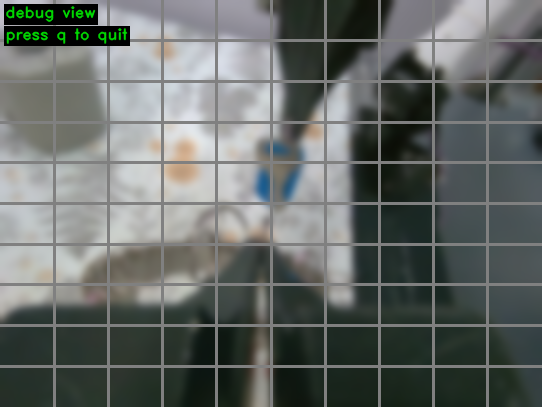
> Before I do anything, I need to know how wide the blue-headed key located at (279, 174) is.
0.02 m
